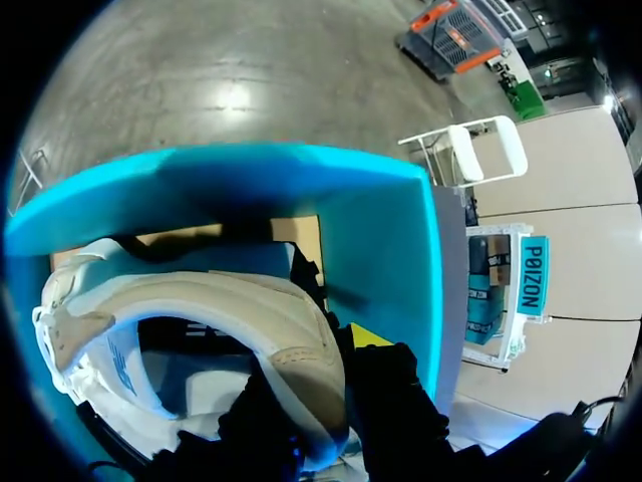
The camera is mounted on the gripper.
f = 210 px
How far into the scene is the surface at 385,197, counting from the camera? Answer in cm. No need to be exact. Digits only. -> 12
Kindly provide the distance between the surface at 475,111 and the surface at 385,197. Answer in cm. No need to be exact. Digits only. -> 378
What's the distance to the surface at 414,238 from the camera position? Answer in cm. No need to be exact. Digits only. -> 10
